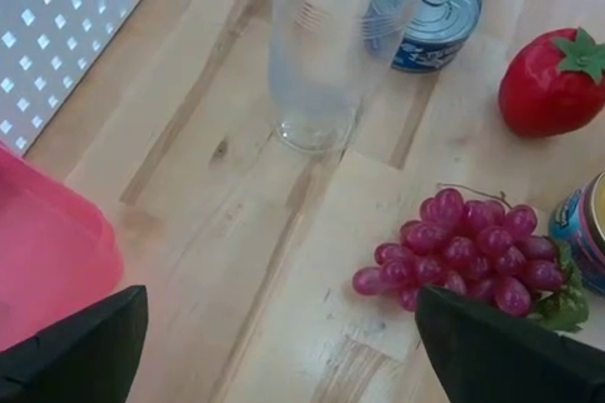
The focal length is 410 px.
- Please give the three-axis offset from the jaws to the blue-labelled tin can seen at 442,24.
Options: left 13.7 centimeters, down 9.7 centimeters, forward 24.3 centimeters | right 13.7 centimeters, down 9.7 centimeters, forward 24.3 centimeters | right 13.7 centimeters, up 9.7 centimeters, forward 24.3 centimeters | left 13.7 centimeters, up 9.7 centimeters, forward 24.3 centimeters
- right 13.7 centimeters, up 9.7 centimeters, forward 24.3 centimeters
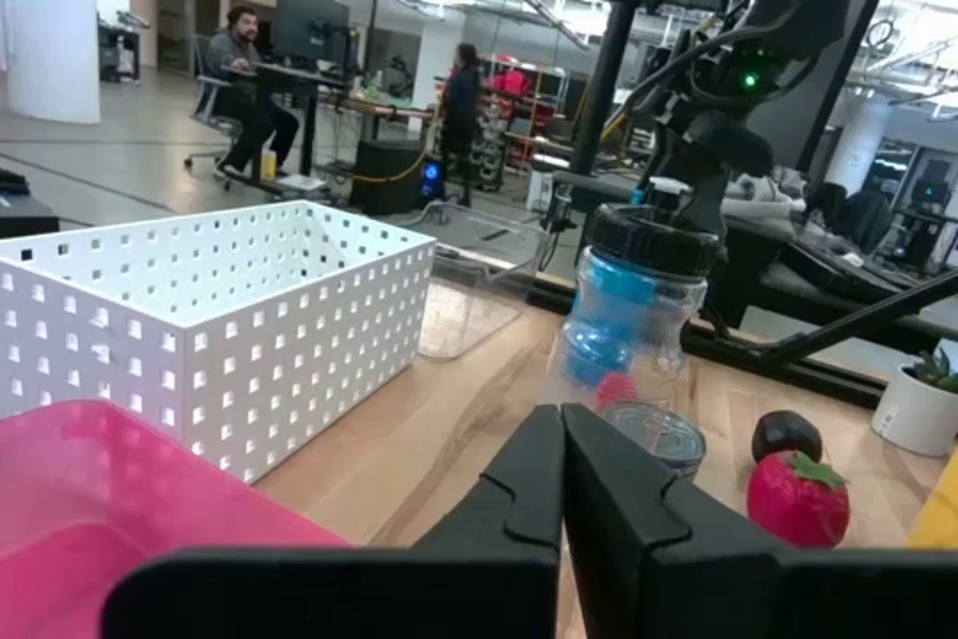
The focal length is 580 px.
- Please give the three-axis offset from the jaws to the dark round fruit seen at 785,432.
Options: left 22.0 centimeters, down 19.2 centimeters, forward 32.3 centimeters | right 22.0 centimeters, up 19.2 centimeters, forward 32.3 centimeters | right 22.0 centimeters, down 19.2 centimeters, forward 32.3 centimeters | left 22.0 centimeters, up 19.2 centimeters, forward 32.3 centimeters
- right 22.0 centimeters, down 19.2 centimeters, forward 32.3 centimeters
